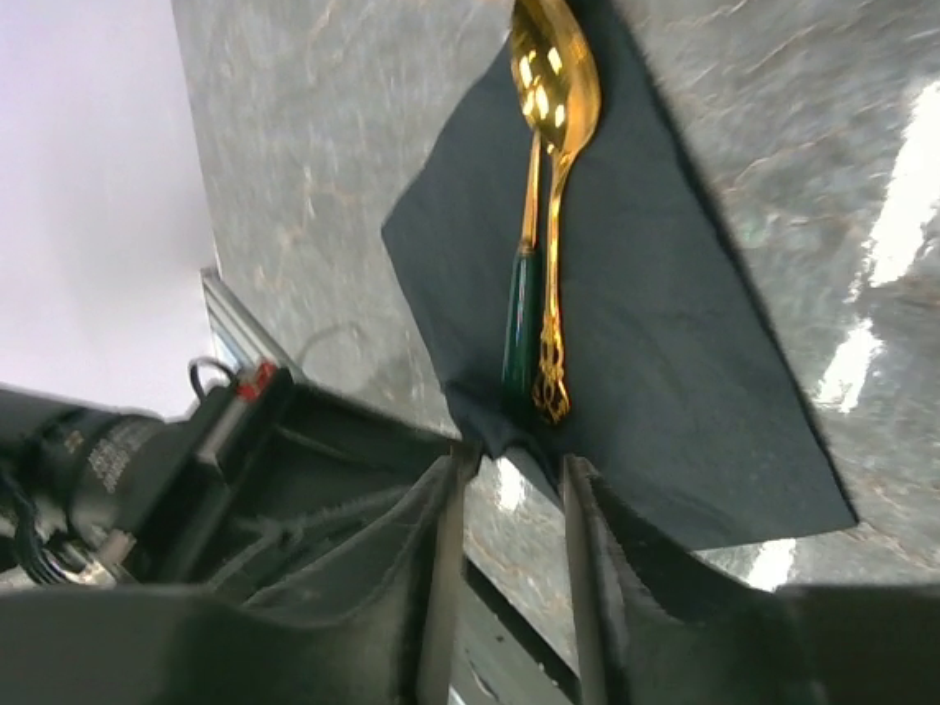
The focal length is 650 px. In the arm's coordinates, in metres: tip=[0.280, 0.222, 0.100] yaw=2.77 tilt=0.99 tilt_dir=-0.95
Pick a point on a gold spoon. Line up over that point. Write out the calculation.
Gold spoon: at (552, 66)
Going straight down, the gripper lands at: (737, 380)
Error right in the picture ≈ -0.068 m
Error up in the picture ≈ 0.090 m
Picture right, in the arm's axes = (cos(yaw), sin(yaw)) = (cos(2.77), sin(2.77)) = (-0.932, 0.363)
Picture up, in the arm's axes = (-sin(yaw), cos(yaw)) = (-0.363, -0.932)
Move = error right × picture right + error up × picture up = -0.068 × (-0.932, 0.363) + 0.090 × (-0.363, -0.932) = (0.031, -0.109) m
Goal = tip + move = (0.280, 0.222) + (0.031, -0.109) = (0.311, 0.113) m
Length of the move = √(0.031² + (-0.109)²) = 0.113 m
Lined up already (within 0.02 m)? 0.113 ≥ 0.02, so no
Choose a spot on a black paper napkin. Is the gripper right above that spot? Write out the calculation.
Black paper napkin: at (687, 416)
Going straight down, the gripper lands at: (737, 380)
Error right in the picture ≈ -0.017 m
Error up in the picture ≈ -0.019 m
Picture right, in the arm's axes = (cos(yaw), sin(yaw)) = (cos(2.77), sin(2.77)) = (-0.932, 0.363)
Picture up, in the arm's axes = (-sin(yaw), cos(yaw)) = (-0.363, -0.932)
Move = error right × picture right + error up × picture up = -0.017 × (-0.932, 0.363) + (-0.019) × (-0.363, -0.932) = (0.023, 0.012) m
Goal = tip + move = (0.280, 0.222) + (0.023, 0.012) = (0.303, 0.234) m
Length of the move = √(0.023² + 0.012²) = 0.026 m
Lined up (within 0.02 m)? 0.026 ≥ 0.02, so no
